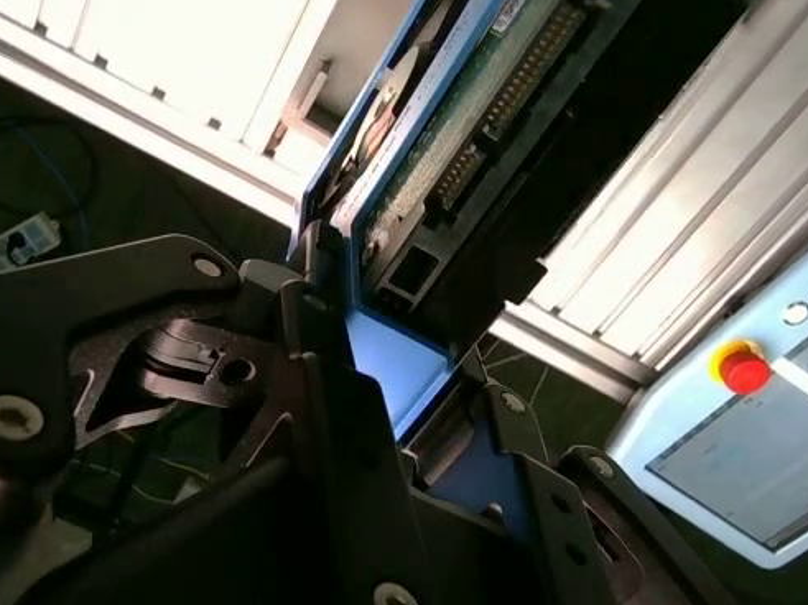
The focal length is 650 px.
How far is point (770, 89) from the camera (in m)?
0.401
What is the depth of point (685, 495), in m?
0.524
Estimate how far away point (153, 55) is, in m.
0.405
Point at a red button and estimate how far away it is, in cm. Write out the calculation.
Pixel: (744, 370)
Edges: (725, 360), (763, 385)
Span in pixels = sqrt((763 - 725)^2 + (385 - 360)^2) = 45 px
True span ≈ 3.1 cm
Depth = focal length * true span / span in pixels = 650 * 3.1 / 45 = 44.8 cm
